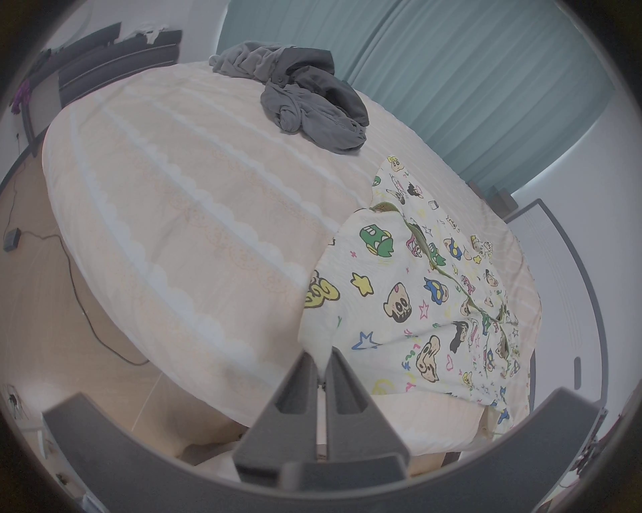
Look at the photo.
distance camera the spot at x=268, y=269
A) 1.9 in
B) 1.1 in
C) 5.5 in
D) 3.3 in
C
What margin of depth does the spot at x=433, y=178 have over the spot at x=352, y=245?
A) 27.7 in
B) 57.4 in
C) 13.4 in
C
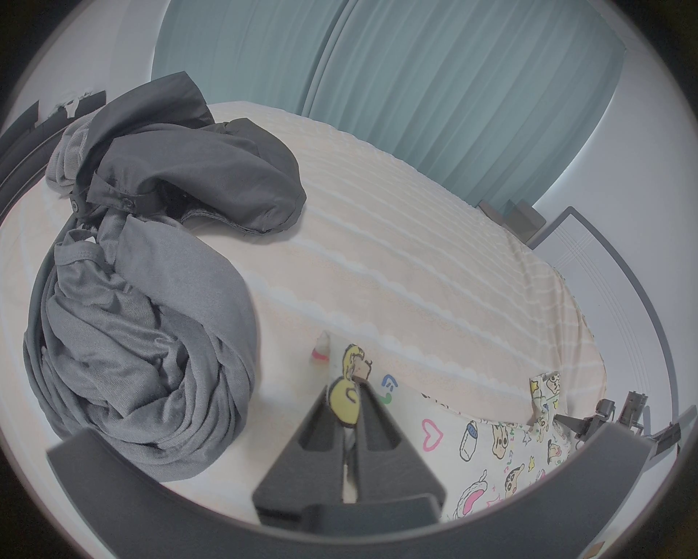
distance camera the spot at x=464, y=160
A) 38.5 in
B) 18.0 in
A
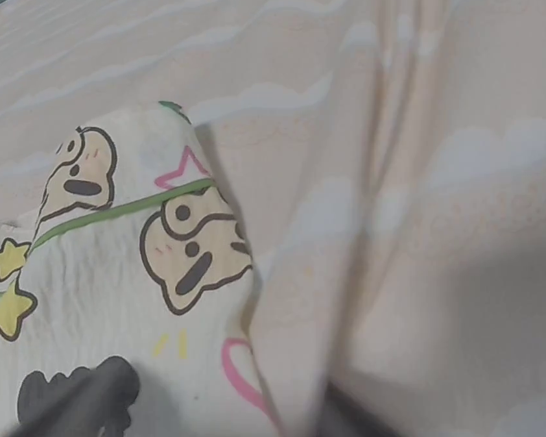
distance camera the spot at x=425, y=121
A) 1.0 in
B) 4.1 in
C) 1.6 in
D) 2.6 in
B
